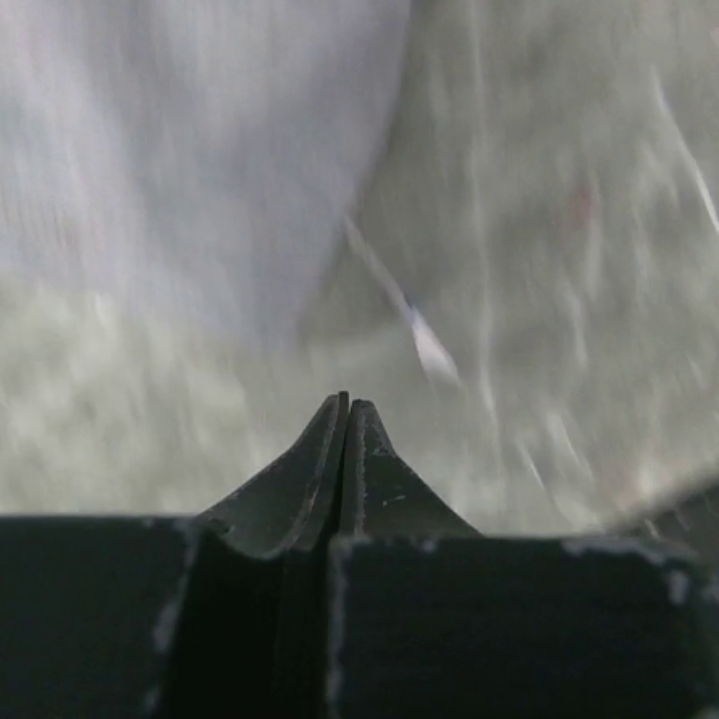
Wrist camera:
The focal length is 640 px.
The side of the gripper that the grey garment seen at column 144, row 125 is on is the left.
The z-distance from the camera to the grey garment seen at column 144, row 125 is 13.0 cm.
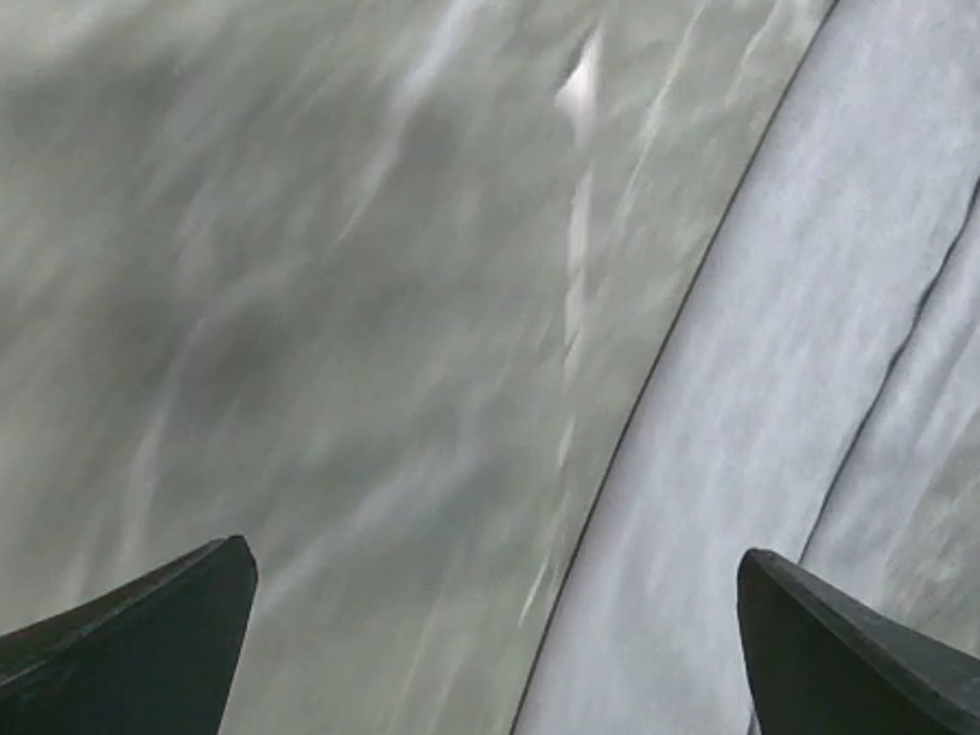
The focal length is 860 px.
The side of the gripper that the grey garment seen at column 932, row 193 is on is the right.
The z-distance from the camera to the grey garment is 33.5 cm.
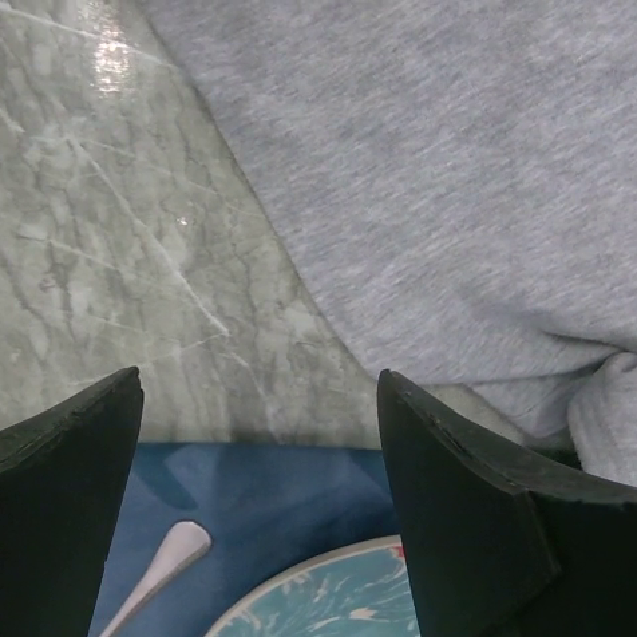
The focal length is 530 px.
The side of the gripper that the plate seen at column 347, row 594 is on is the right.
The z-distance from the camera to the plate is 21.3 cm.
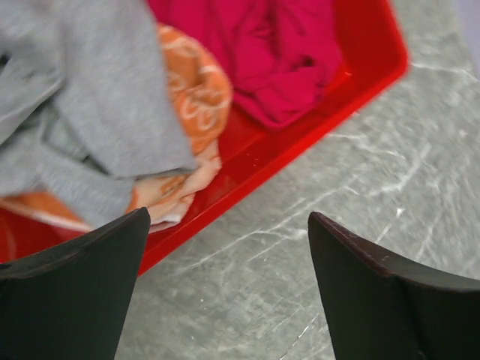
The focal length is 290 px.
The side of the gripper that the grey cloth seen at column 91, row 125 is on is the left.
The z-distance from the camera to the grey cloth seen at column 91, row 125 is 20.7 cm.
